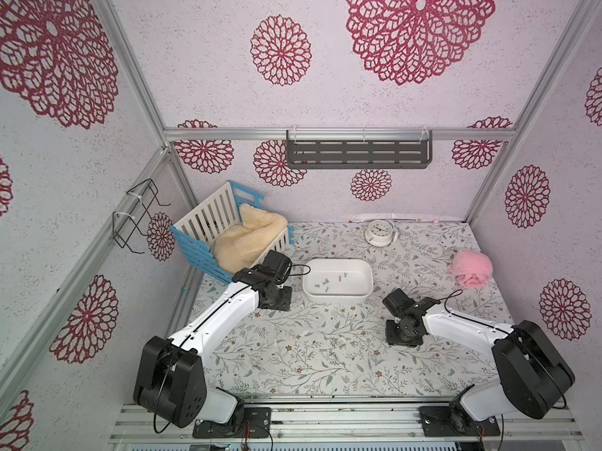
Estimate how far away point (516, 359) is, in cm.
44.1
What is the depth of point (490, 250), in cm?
113.8
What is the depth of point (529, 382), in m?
0.435
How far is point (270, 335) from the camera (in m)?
0.913
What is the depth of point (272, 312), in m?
0.967
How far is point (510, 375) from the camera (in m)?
0.455
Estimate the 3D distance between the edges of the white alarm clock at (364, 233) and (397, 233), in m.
0.137
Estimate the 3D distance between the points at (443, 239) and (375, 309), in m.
0.462
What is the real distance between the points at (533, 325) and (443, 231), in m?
0.790
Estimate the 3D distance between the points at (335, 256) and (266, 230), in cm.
29.1
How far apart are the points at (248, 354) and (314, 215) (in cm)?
64.5
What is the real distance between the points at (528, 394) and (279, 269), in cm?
52.8
